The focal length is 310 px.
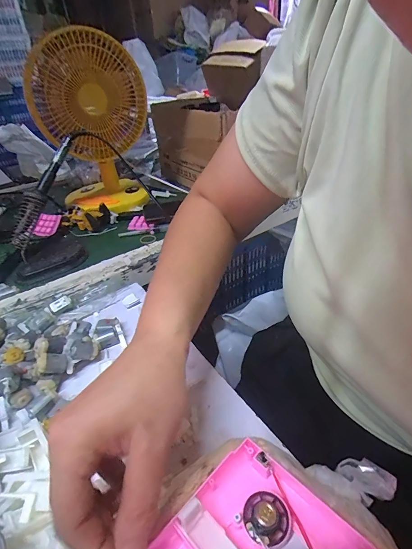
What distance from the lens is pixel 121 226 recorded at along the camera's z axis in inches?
24.82

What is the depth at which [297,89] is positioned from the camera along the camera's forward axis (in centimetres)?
23.2

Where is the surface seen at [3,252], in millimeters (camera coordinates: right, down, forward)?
(-385, -42, 592)

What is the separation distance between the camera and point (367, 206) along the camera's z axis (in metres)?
0.20

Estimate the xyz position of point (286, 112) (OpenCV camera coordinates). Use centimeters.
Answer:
(6.5, -13.0, 24.8)

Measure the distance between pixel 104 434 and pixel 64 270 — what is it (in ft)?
1.28

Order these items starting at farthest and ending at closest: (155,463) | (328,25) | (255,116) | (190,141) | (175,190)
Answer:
(175,190)
(190,141)
(255,116)
(328,25)
(155,463)

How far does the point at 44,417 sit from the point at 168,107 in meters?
0.84

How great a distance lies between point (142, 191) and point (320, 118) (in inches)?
23.09

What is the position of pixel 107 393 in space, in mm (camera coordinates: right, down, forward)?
(-57, 69, 182)

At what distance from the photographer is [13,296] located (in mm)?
440

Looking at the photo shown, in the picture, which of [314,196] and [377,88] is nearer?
[377,88]

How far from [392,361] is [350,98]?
6.88 inches

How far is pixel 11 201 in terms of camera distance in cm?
75.6

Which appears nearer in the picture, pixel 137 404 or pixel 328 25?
pixel 137 404

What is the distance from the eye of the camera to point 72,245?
1.846ft

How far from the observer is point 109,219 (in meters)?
0.64

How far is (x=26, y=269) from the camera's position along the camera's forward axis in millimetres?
482

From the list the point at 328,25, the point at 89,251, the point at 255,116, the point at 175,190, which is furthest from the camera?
the point at 175,190

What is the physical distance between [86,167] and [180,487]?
0.83m

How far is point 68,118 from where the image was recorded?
0.66 m

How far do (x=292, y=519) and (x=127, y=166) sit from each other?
0.86 meters

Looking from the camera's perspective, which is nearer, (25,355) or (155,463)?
(155,463)
